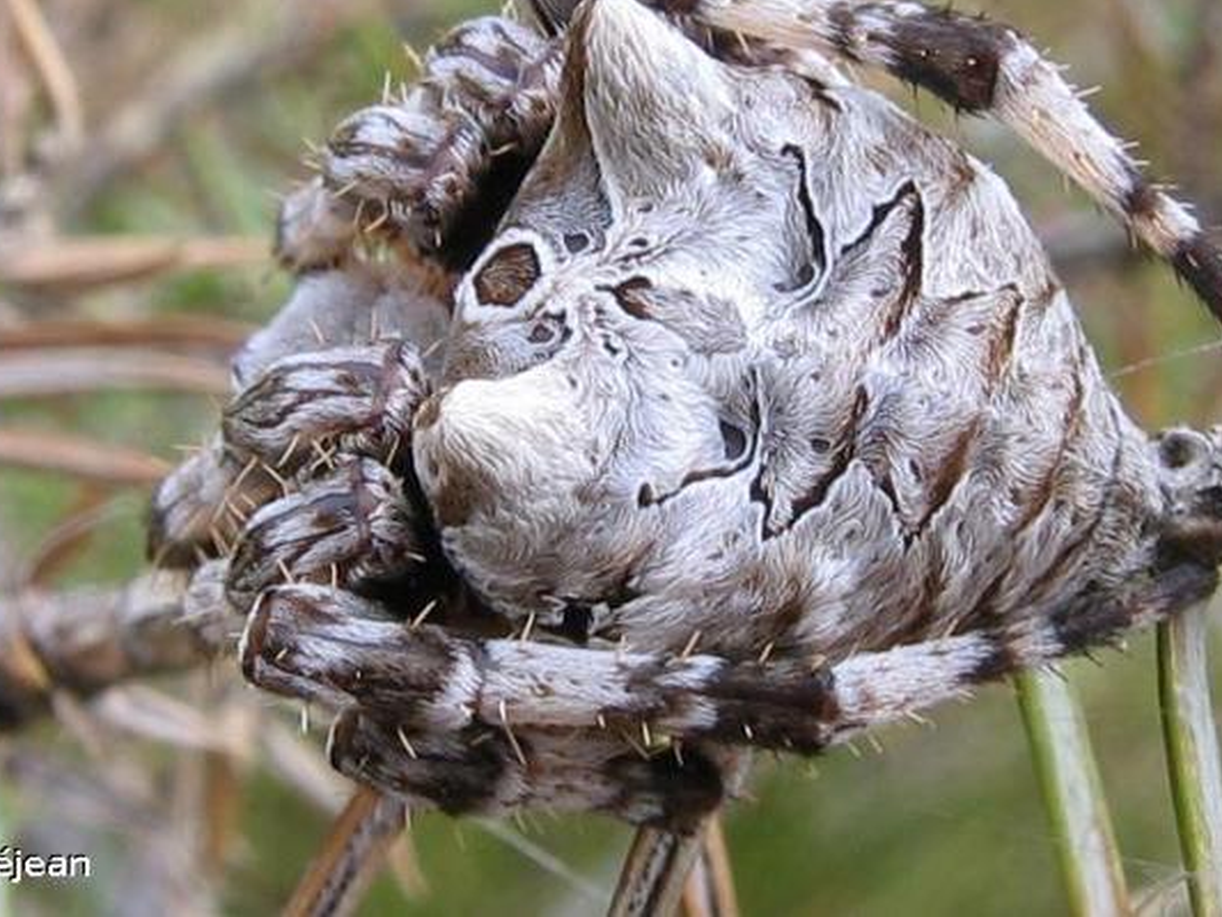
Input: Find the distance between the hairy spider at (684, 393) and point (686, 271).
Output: approximately 2 mm
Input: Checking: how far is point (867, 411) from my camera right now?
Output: approximately 53 mm
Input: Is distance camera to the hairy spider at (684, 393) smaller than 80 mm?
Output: yes
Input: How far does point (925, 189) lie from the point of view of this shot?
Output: approximately 55 mm
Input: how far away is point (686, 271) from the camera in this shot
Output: approximately 55 mm
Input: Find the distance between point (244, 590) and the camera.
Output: approximately 55 mm
